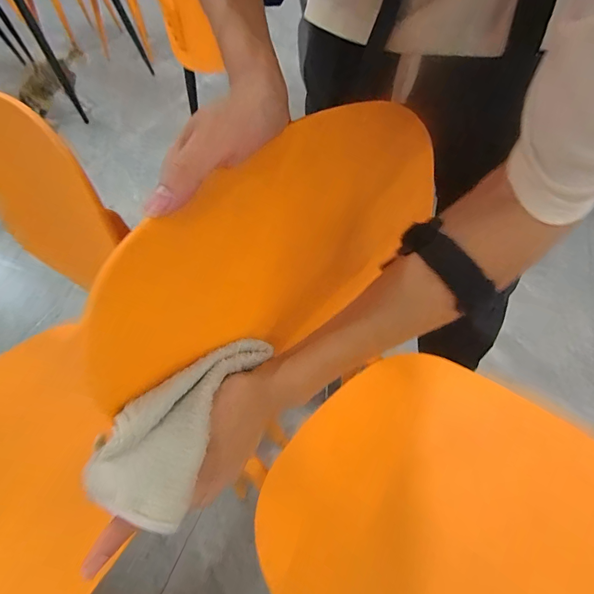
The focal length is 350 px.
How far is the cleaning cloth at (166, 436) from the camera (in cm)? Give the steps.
Edges: (242, 339), (138, 529)
Actual span ≈ 14.7 cm
Span in pixels = √((242 - 138)² + (529 - 339)²) = 217 px
Distance = focal length × actual span / span in pixels = 350 × 14.7 / 217 = 23.7 cm
